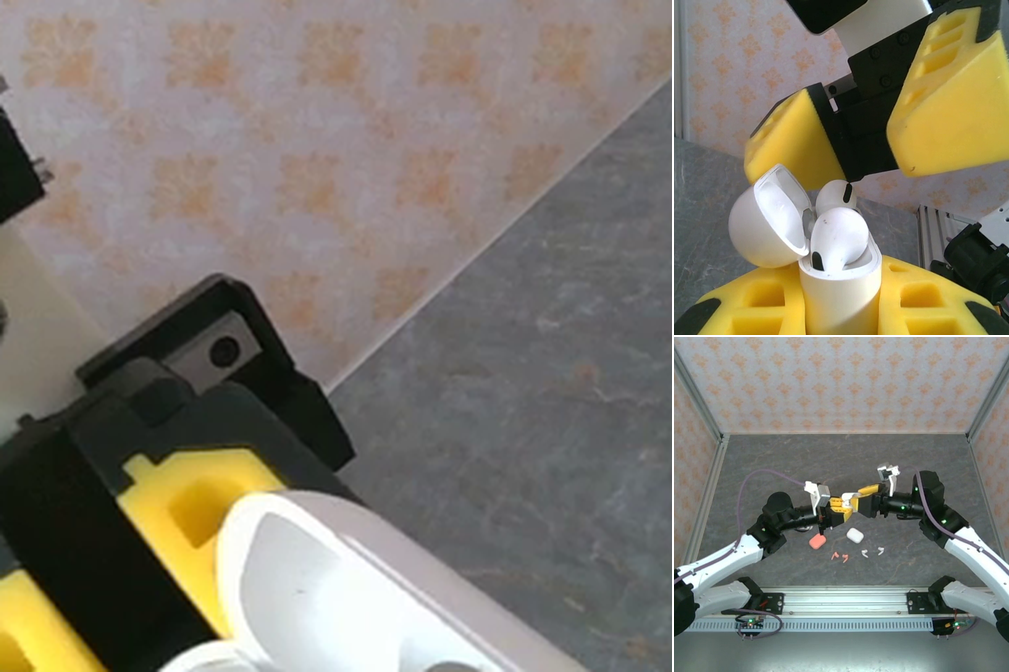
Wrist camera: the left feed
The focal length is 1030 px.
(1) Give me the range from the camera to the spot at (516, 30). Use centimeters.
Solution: 77.6 cm
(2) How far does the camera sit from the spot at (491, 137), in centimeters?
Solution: 80.3 cm
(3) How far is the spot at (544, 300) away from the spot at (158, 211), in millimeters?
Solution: 281 mm
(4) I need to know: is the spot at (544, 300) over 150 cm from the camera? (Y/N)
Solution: N
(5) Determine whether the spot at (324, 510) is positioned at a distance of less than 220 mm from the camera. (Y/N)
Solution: Y
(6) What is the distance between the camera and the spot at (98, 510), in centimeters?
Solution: 17.1 cm
